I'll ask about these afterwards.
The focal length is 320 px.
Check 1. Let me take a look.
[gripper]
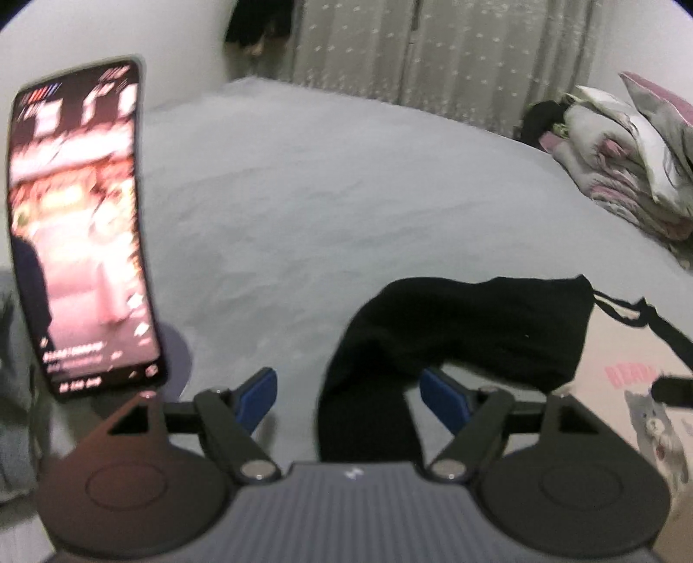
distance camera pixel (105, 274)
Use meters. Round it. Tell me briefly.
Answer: I'd say 0.13 m.
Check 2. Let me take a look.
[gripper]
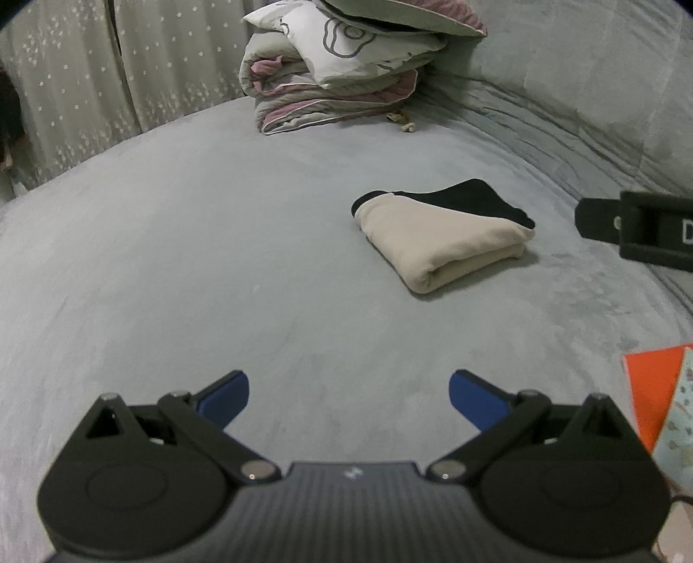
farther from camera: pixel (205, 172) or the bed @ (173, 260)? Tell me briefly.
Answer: Pixel (205, 172) is the more distant one.
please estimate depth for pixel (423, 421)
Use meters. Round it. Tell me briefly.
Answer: Maybe 0.28 m.
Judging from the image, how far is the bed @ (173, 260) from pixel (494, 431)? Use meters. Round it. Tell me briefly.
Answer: approx 0.51 m
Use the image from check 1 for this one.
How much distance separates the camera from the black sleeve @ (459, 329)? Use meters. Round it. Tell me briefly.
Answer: 0.25 m, roughly.
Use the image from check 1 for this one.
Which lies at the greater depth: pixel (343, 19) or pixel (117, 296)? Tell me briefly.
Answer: pixel (343, 19)
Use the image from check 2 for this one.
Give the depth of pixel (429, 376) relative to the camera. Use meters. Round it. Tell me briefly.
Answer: Approximately 0.31 m.
